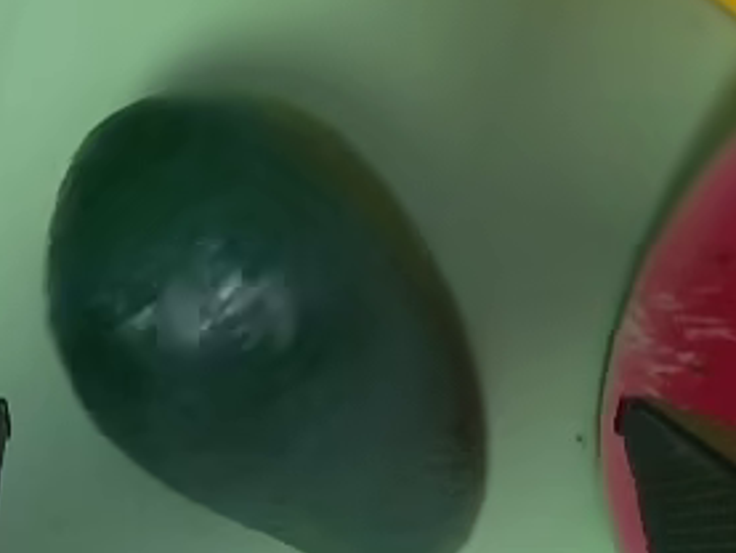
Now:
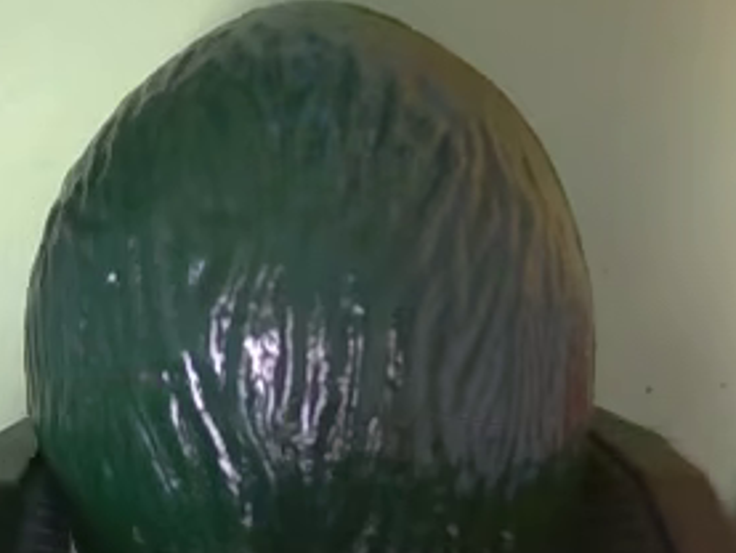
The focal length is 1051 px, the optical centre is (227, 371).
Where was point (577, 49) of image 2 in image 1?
[429, 54]
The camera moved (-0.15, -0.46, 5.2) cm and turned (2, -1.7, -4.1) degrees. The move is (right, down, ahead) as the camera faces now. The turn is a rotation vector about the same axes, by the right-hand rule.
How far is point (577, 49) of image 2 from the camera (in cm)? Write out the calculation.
Same point in image 1: (429, 54)
Lens distortion: small
Without the rotation = (429, 54) rotated by (-2, 1.7, 4.1) degrees = (480, 108)
Shift in x = 480 - 577 = -97 px
Pixels from centre = 480 - 227 = 253 px
Depth = (focal length · move right - pixels from centre · move ahead) / shift = (1051 · (-0.15) - 253 · 5.2) / (-97) = (-157.65 - 1315.6) / (-97) = -1473.25 / (-97) = 15.2 cm
